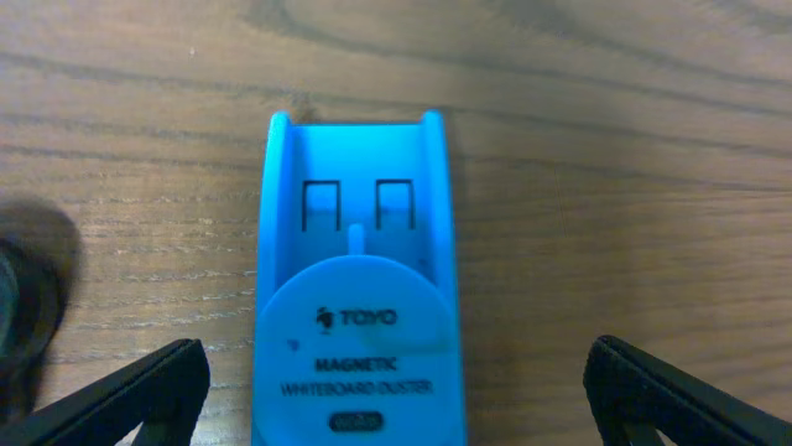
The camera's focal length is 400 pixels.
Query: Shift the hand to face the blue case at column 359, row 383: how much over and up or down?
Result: It needs 0.008m left and 0.004m down.
